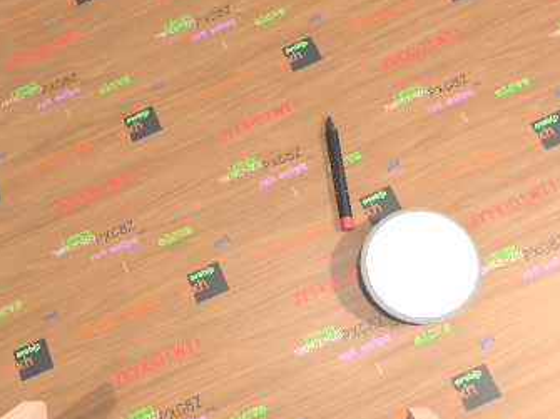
[request] Work out how far the can at pixel (418,267) is from the camera's viewpoint. Use millimeters. A rough figure will do.
[reply] The depth is 354 millimetres.
[request] From the camera, how far is the pen at pixel (338,176)? Use millimeters. A rough figure will do.
[reply] Looks like 401 millimetres.
[request] Depth to the spot at (395,282), please. Use millimeters. A rough figure will do.
[reply] Its depth is about 352 millimetres.
[request] please estimate depth for the spot at (49,318)
Use millimeters. A rough figure will do.
[reply] Approximately 388 millimetres.
[request] i need the depth for the spot at (89,224)
Use millimeters. A rough figure will do.
[reply] That's 408 millimetres.
[request] How far from the camera would you say the spot at (290,416) is? Use millimeters. A rough figure will do.
[reply] The camera is 361 millimetres from the spot at (290,416).
[request] 870 millimetres: is the spot at (458,246) farther than that from the camera? (Y/N)
[reply] N
[request] From the can at pixel (418,267), how far is the pen at pixel (338,176)? Use millimeters. A rough figure will do.
[reply] Approximately 98 millimetres.
